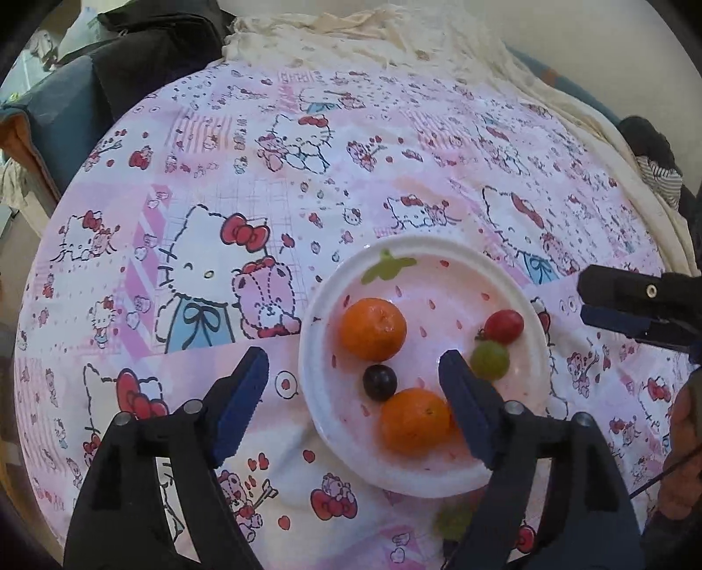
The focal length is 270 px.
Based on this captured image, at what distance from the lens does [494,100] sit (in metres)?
0.57

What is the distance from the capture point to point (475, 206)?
27.1 centimetres

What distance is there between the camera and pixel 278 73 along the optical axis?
47.4 cm

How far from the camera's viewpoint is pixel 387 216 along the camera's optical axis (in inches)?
9.84

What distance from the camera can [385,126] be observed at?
33.1cm

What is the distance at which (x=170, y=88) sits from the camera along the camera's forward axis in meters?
0.24

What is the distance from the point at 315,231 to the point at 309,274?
0.143 feet

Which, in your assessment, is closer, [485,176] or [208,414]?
[208,414]

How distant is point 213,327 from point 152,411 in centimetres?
7.5

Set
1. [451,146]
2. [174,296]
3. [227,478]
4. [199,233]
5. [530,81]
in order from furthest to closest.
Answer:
[530,81] → [451,146] → [199,233] → [174,296] → [227,478]

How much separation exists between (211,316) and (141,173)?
0.590 feet

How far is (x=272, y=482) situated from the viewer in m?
0.12

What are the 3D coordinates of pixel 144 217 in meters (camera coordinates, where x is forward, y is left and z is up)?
(0.180, 0.182, 0.056)

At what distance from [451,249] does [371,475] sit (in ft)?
0.60

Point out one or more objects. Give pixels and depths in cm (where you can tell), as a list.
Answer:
- red tomato [504,325]: 18.7 cm
- cream cloth [373,39]
- dark grape [380,382]: 16.6 cm
- green grape [489,359]: 17.7 cm
- white plate [532,319]: 19.5 cm
- green fruit [454,519]

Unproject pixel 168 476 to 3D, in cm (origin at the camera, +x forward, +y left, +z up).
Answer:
(11.0, 12.1, -12.8)

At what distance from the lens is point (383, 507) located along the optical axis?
0.12 m

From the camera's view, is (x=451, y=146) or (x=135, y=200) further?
(x=451, y=146)
